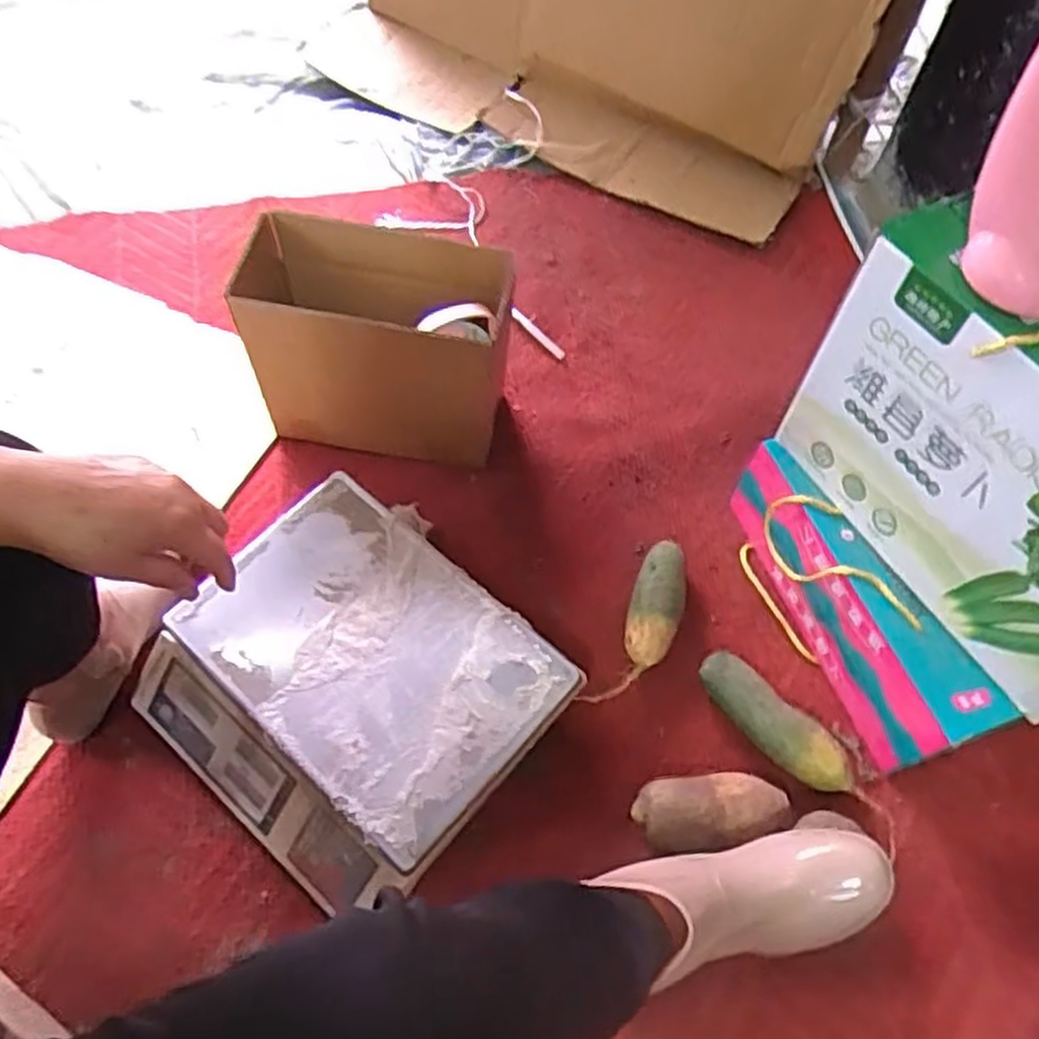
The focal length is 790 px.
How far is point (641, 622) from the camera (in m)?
0.808
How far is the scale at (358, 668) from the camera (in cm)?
76.6
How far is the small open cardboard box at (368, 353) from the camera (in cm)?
89.1
